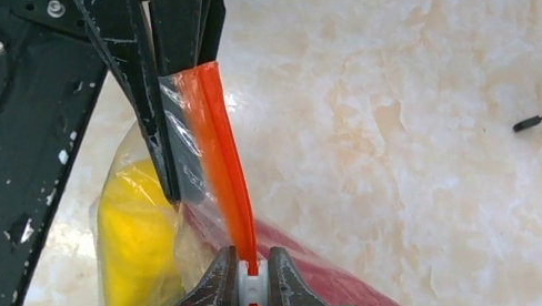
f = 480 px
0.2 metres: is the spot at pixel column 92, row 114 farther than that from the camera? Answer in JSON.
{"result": true}
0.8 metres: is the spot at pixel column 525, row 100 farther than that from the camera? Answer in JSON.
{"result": false}
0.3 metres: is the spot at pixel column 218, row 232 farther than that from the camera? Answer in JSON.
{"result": false}
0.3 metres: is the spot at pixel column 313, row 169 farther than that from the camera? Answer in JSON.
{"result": true}
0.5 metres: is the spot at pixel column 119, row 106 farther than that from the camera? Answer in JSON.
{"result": false}
